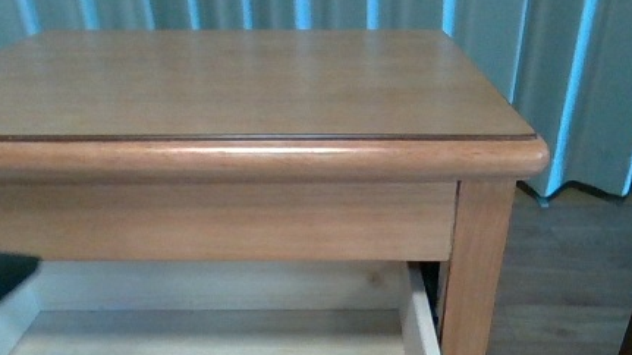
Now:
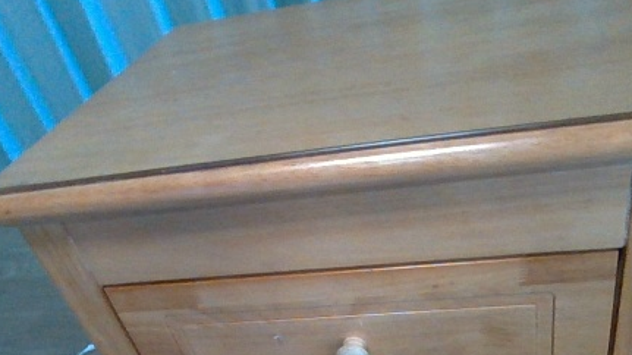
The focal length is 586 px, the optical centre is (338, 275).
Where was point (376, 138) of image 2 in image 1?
[232, 132]
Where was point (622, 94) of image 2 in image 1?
[451, 123]
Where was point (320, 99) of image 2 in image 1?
[184, 99]
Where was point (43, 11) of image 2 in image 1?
out of view
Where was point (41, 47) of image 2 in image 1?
out of view
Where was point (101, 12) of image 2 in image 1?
out of view
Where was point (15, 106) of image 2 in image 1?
out of view
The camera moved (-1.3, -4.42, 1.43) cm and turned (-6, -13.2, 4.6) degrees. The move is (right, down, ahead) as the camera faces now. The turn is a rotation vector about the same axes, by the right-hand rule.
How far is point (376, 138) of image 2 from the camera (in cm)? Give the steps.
Same point in image 1: (232, 132)
Lens distortion: small
Corrected for the turn = (232, 132) rotated by (6, 13.2, -4.6) degrees = (353, 72)
Disparity in y = 72 - 138 = -66 px
Pixels from centre = 72 - 275 = -203 px
Depth = (focal length × move down - pixels from centre × move ahead) / disparity = (586 × (-4.42) - (-203) × 1.43) / (-66) = (-2590.12 - (-290.29)) / (-66) = -2299.83 / (-66) = 34.8 cm
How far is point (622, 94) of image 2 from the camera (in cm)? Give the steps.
Same point in image 1: (451, 123)
Lens distortion: small
Corrected for the turn = (451, 123) rotated by (6, 13.2, -4.6) degrees = (590, 25)
Disparity in y = 25 - 94 = -69 px
Pixels from centre = 25 - 275 = -250 px
Depth = (focal length × move down - pixels from centre × move ahead) / disparity = (586 × (-4.42) - (-250) × 1.43) / (-69) = (-2590.12 - (-357.5)) / (-69) = -2232.62 / (-69) = 32.4 cm
